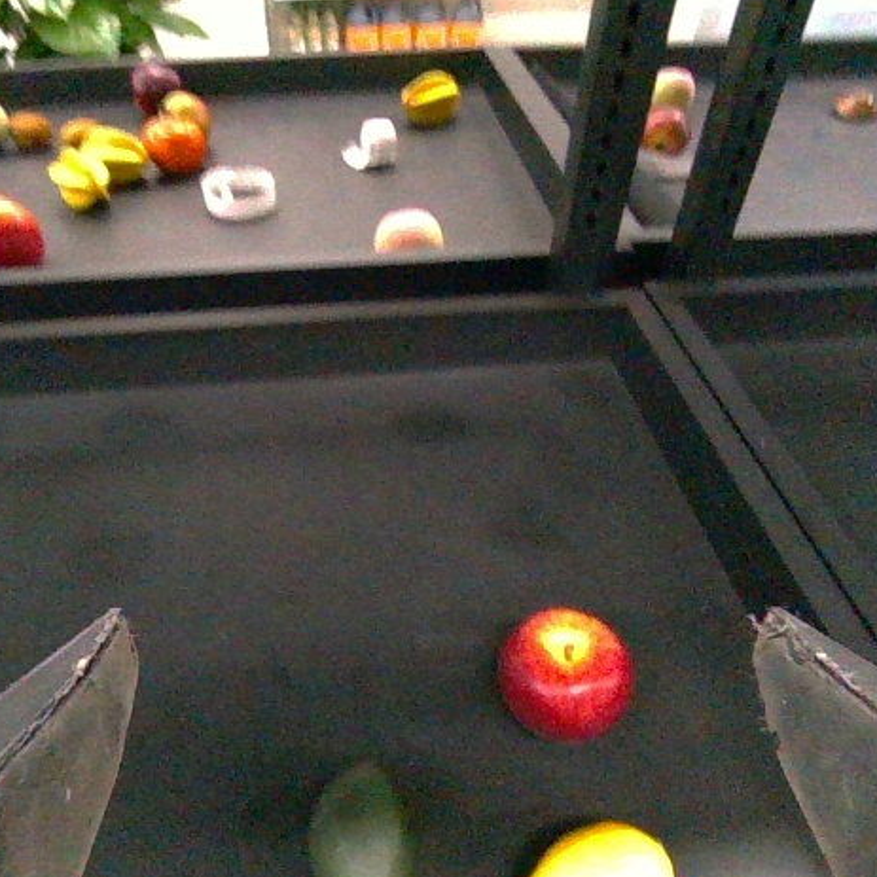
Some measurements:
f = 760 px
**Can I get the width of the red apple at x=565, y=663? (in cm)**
8 centimetres

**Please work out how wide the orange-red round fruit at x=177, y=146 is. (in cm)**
9 centimetres

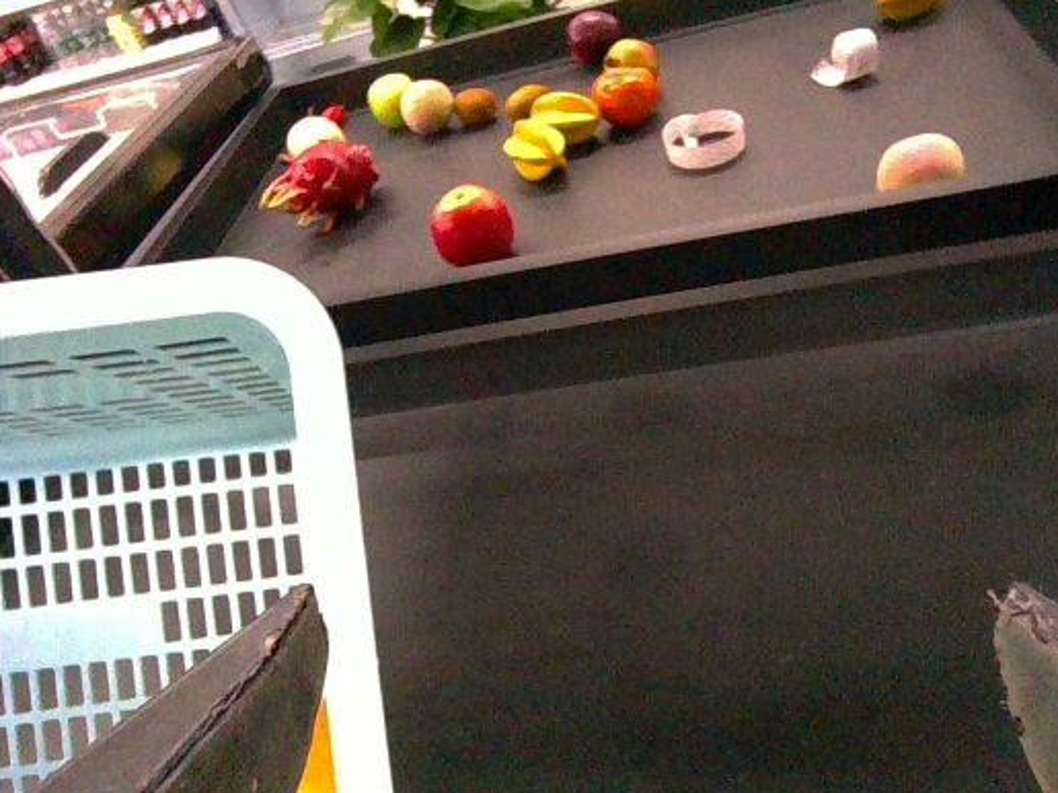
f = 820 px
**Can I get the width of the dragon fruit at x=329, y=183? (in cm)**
10 centimetres

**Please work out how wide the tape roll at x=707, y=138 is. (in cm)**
10 centimetres

